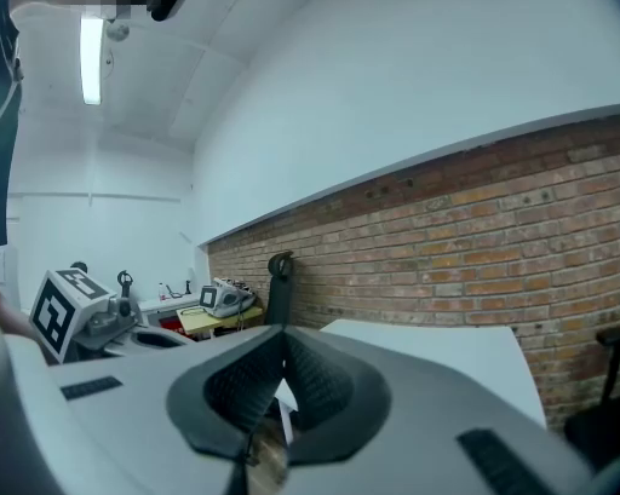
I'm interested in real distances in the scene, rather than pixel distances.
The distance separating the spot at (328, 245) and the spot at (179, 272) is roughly 1987 mm.
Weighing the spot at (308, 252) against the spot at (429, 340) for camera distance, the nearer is the spot at (429, 340).
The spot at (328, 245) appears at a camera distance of 995 mm.
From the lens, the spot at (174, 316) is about 1543 mm away.
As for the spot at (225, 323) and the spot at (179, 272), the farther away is the spot at (179, 272).
